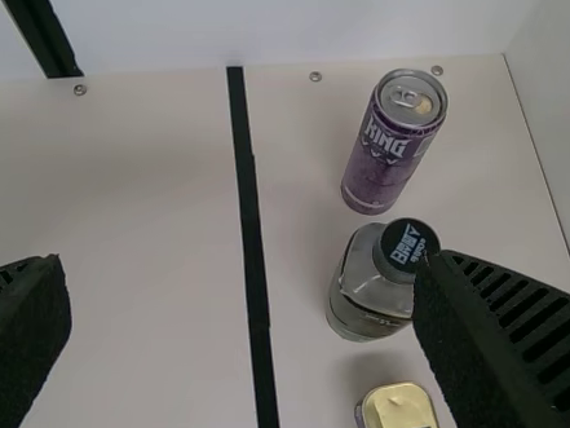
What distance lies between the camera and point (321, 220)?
49.8 centimetres

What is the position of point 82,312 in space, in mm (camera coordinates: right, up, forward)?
(-182, -88, 447)

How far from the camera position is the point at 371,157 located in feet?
1.373

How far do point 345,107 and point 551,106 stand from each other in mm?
208

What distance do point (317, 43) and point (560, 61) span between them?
24.2 cm

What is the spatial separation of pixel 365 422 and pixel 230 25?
0.389 m

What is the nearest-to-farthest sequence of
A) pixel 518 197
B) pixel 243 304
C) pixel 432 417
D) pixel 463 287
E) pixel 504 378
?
pixel 504 378 < pixel 463 287 < pixel 432 417 < pixel 243 304 < pixel 518 197

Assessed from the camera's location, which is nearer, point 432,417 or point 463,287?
point 463,287

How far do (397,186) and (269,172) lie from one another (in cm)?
13.2

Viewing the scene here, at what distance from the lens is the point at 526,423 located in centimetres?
6.4

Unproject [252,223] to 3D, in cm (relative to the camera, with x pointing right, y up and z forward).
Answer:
(-3.1, -0.9, 49.3)

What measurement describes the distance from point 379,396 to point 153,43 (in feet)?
1.314

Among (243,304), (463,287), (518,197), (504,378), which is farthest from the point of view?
(518,197)

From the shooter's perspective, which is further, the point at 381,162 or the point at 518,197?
the point at 518,197

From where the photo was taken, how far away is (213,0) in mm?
484

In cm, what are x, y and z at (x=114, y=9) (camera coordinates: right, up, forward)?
(-16.0, 19.1, 47.8)

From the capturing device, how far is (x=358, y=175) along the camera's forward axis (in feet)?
1.490

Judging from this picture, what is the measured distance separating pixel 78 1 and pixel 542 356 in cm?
50.1

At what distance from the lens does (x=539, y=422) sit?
6.4 cm

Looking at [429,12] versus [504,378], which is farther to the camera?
[429,12]

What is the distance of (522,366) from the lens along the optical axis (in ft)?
0.239

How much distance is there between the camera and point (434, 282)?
3.89 inches

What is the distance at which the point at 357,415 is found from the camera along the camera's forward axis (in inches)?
16.20
